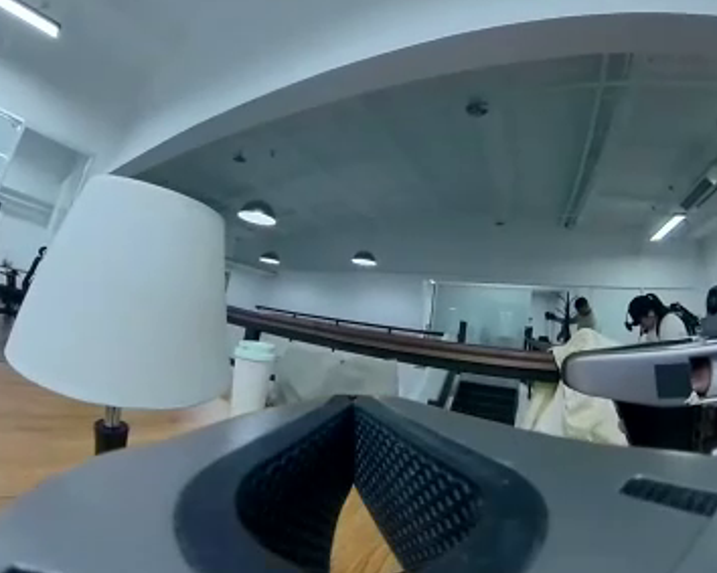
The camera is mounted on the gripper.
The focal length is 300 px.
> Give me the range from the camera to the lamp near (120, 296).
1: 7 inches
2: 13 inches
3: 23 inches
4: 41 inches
1
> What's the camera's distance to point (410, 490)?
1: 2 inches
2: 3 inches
2
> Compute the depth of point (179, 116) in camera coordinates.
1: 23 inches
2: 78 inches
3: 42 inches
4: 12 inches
2
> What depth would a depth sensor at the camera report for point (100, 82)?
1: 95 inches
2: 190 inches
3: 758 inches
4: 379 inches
1
